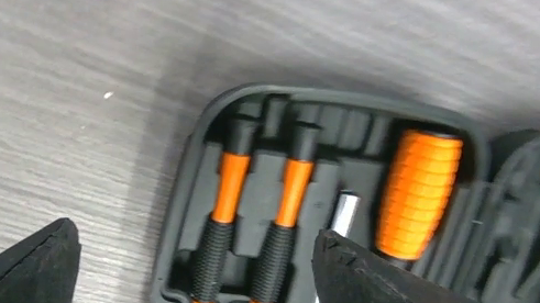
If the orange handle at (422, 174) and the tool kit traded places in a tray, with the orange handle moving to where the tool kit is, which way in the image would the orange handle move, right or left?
Right.
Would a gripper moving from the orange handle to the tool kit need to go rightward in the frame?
Yes.
